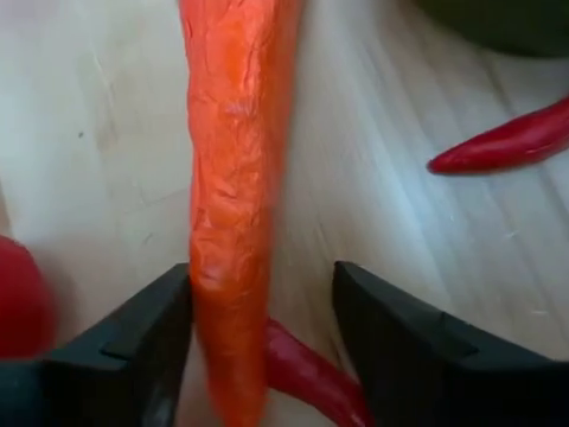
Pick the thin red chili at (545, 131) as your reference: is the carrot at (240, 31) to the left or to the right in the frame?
Left
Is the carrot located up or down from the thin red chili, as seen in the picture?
Up
